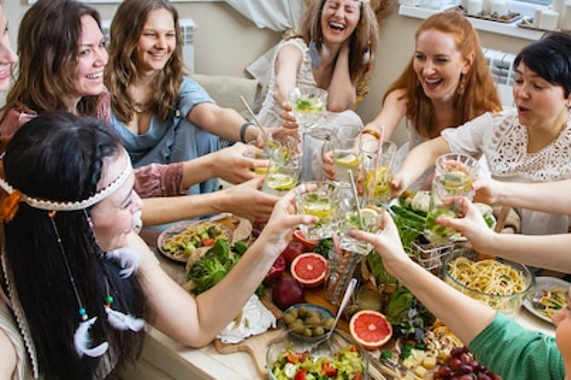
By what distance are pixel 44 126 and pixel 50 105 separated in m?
1.05

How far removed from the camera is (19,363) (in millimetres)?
1227

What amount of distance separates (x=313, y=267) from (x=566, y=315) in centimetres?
80

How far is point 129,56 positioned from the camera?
2.48 meters

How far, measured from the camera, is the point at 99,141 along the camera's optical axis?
3.95 feet

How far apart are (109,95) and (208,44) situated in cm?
185

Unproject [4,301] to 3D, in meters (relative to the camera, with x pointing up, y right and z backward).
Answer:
(-0.22, -0.57, -1.24)

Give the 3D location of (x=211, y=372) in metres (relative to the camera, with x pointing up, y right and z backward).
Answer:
(-0.44, -0.18, -1.49)

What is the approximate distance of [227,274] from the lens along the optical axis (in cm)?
161

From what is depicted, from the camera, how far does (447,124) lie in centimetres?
265

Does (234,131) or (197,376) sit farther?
(234,131)

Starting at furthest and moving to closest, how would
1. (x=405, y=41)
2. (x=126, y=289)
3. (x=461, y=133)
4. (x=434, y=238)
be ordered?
(x=405, y=41), (x=461, y=133), (x=434, y=238), (x=126, y=289)

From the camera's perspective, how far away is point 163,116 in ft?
8.63

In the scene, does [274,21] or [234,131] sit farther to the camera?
[274,21]

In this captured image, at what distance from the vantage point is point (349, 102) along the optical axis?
337 cm

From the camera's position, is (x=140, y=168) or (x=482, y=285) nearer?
(x=482, y=285)

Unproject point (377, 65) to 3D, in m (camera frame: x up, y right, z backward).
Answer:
(0.89, 0.66, -4.23)

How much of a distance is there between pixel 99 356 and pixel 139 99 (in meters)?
1.44

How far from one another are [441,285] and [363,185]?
17.2 inches

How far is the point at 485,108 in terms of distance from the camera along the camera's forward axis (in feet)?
8.36

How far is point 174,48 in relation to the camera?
2.57 m

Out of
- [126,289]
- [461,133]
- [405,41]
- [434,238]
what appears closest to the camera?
[126,289]

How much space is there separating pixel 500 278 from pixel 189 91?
1644 mm
